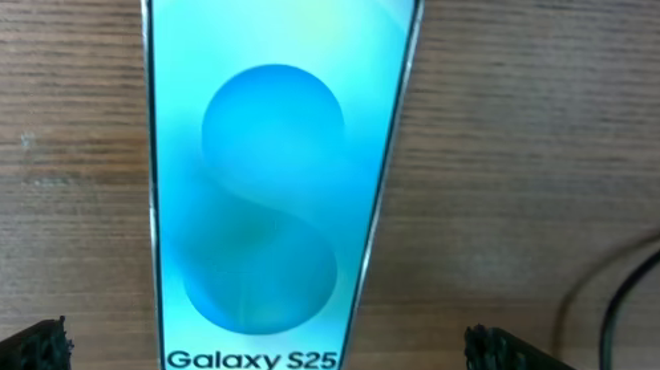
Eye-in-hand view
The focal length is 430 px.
In tool coordinates, the vertical delta from the gripper's pointing axis to the phone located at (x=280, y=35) is 6.0 centimeters up.
The lateral offset of the phone from the gripper fingertips is 0.2 centimeters right.
